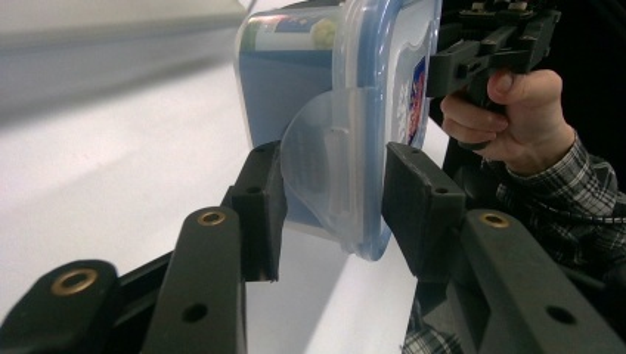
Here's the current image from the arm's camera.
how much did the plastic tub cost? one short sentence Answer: I can't tell the tub's price from the photo.
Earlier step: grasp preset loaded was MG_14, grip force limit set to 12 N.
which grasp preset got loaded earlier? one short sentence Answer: The grasp preset loaded was MG_14.
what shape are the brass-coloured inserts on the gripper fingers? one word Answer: Round
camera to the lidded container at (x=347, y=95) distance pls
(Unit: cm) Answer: 10.1
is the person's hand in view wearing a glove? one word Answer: No
